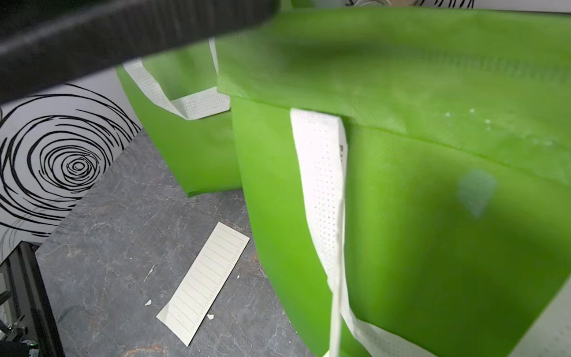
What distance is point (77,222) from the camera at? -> Approx. 64.1 cm
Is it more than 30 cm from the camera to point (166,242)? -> Yep
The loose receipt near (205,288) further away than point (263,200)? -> Yep
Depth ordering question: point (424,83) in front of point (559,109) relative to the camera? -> Nope
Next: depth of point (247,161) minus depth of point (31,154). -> Approx. -52.0 cm
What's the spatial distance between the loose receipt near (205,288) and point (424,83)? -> Approx. 37.6 cm
